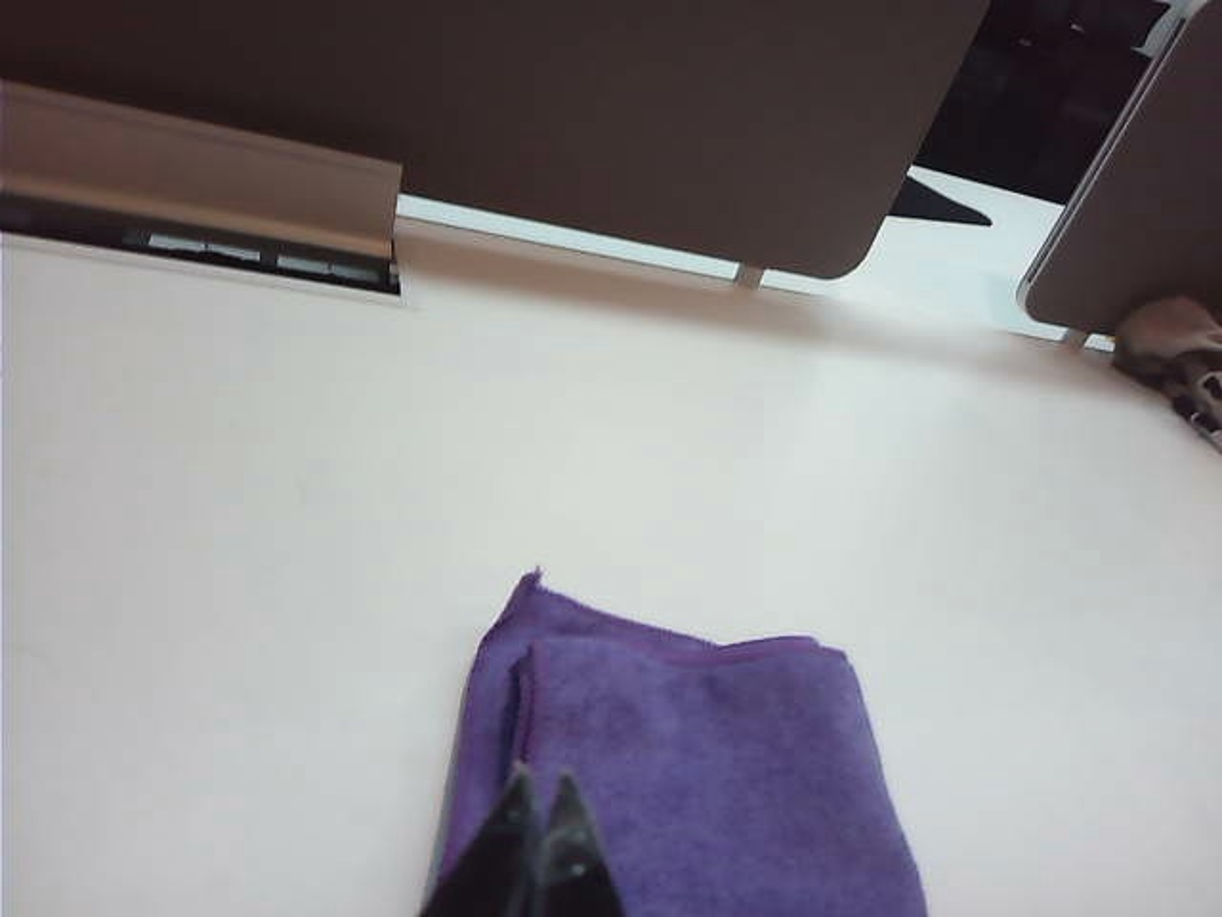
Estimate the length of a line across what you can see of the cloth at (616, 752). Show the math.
Real size ≈ 15.4 cm
Edge pixels: (463, 716), (896, 819)
Size in the image = √((896 - 463)² + (819 - 716)²) = 445 px
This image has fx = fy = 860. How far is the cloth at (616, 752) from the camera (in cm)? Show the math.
Depth = focal length × real size / size in the image = 860 × 15.4 / 445 = 29.8 cm
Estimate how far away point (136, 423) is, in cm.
38.5
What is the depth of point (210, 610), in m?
0.315
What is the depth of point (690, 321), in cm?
67.4
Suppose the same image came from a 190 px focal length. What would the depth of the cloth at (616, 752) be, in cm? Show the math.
Depth = focal length × real size / size in the image = 190 × 15.4 / 445 = 6.6 cm
